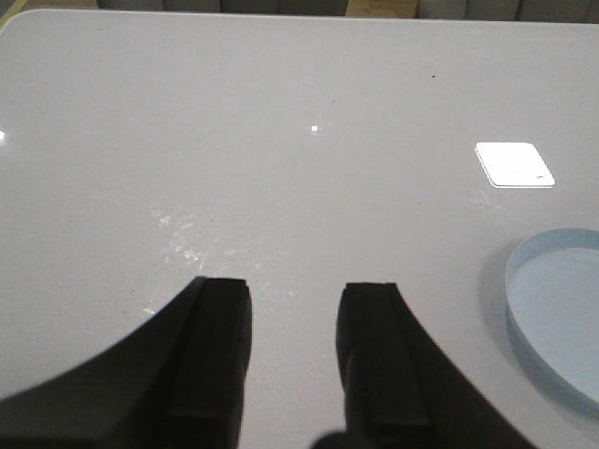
What's the difference between how far pixel (569, 208) is and how far pixel (437, 426) is from the camera, in cm? Digits only.
43.1
Pixel (78, 111) is how far from the camera, in cm? Digits only.
57.7
Which of pixel (250, 104) and pixel (488, 415) is at the front, depth-wise?
pixel (488, 415)
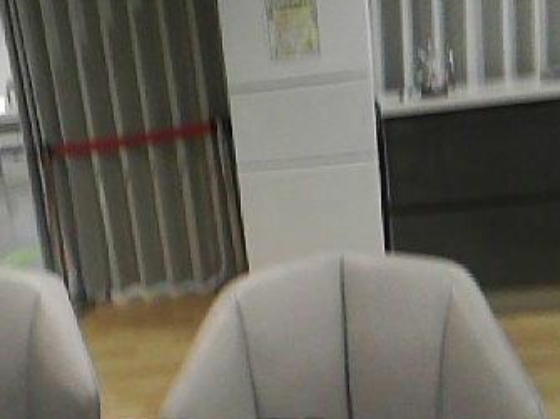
What's the difference between how far pixel (56, 323) is and how far pixel (525, 386) is from the camera, in cm? Digits only.
23.8
Pixel (420, 361) is how far from the camera, in cm? Digits only.
109.7
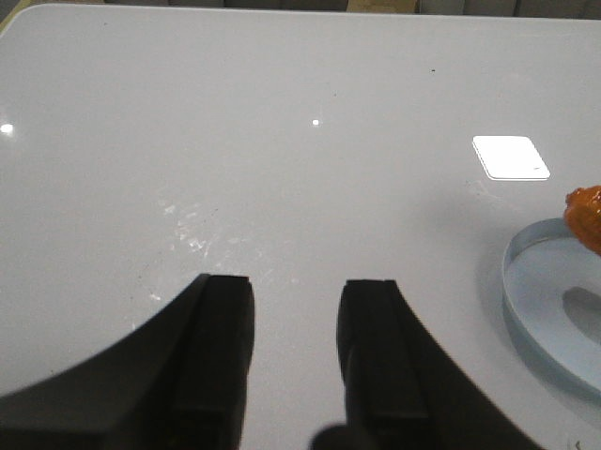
What's the difference between how far pixel (284, 206) is and how far pixel (192, 430) is from the camera, in cm? Digits only.
39.7
Pixel (74, 324) is how far from the camera, in cm? Digits only.
36.9
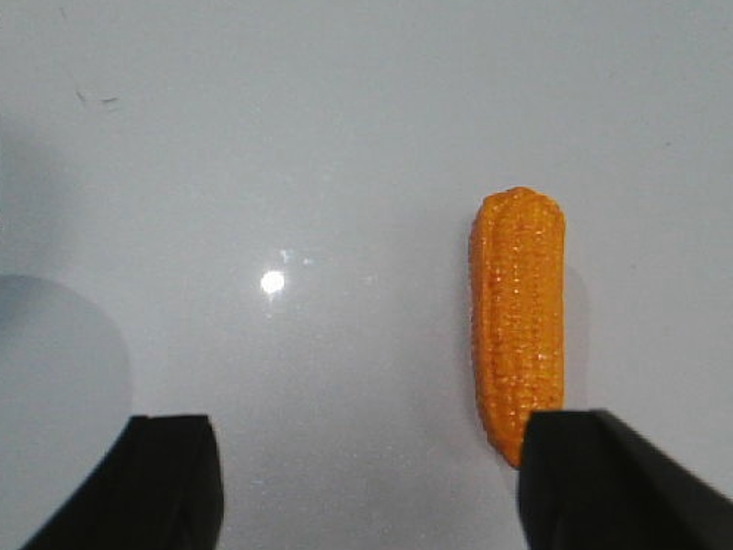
Pixel (47, 59) is how far from the camera, in cm? Digits only.
50.7
